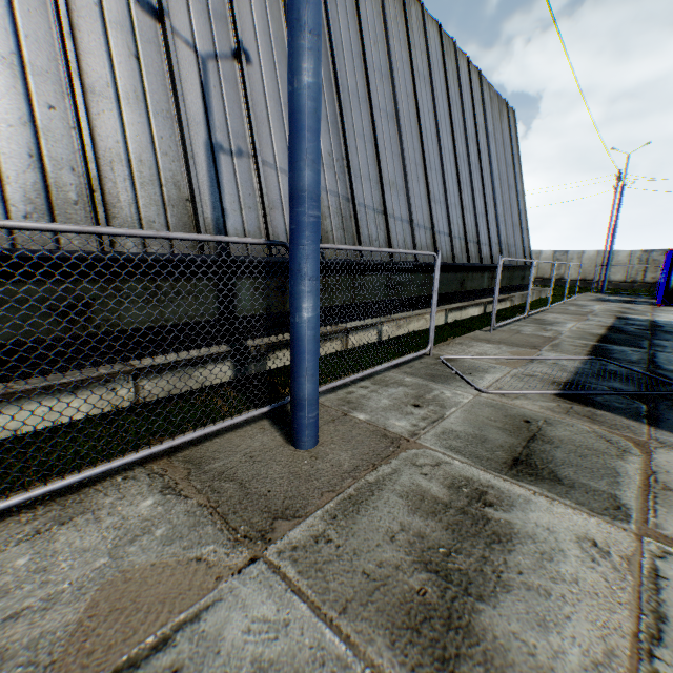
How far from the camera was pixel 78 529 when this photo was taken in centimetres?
247

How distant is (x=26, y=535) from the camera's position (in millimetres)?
2400

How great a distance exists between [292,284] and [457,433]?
259cm

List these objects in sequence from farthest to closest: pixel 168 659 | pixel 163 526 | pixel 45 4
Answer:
1. pixel 45 4
2. pixel 163 526
3. pixel 168 659

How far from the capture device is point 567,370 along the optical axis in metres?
6.49

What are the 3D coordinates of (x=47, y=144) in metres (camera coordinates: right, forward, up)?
(-3.77, 4.39, 2.50)

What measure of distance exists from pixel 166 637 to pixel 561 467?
3.52 metres

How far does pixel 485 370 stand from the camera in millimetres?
6387

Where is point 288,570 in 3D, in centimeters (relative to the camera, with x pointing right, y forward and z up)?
(-31, 217, -151)

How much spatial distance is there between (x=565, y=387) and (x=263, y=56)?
343 inches

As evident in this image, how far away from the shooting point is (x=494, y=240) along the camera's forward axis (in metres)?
16.8

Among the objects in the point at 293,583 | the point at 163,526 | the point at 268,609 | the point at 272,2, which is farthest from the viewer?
the point at 272,2

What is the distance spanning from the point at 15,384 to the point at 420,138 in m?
12.8

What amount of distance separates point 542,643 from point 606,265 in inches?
1212

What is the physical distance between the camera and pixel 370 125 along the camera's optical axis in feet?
31.8

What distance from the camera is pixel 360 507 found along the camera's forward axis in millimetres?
2746

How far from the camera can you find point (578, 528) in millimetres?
2570

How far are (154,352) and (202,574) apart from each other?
3.80 metres

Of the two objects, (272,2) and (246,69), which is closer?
(246,69)

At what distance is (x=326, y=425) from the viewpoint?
4.12 m

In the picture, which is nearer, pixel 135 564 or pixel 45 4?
pixel 135 564

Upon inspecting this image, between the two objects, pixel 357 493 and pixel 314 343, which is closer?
pixel 357 493

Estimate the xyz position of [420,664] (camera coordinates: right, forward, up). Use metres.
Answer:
(0.42, 1.68, -1.63)
